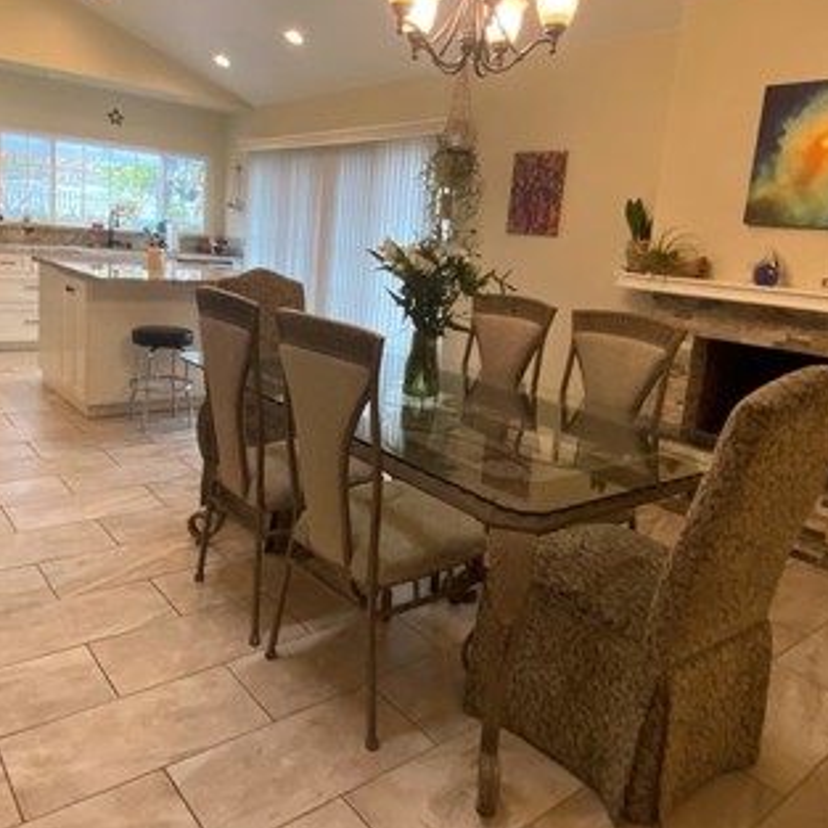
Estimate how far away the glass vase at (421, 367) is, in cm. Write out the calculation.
Edges: (425, 331), (420, 398)
Actual size ≈ 24.9 cm
Size in the image = √((425 − 420)² + (398 − 331)²) = 67 px
Focal length ≈ 730 px
Distance = focal length × actual size / size in the image = 730 × 24.9 / 67 = 271.3 cm
